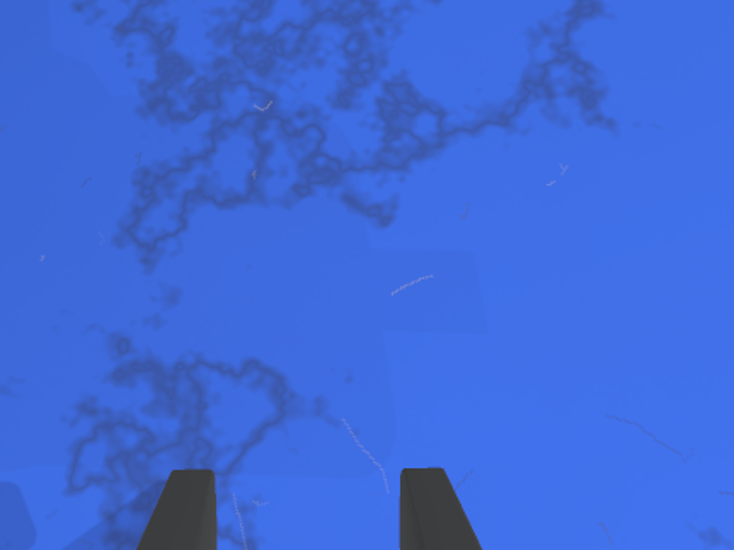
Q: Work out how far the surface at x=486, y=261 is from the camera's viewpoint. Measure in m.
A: Approx. 0.212m
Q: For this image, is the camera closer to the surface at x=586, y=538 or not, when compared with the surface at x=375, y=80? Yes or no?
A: Yes
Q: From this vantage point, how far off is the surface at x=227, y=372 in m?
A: Approx. 0.206m
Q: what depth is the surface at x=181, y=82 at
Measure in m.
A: Approx. 0.229m
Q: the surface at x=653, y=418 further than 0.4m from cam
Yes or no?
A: No
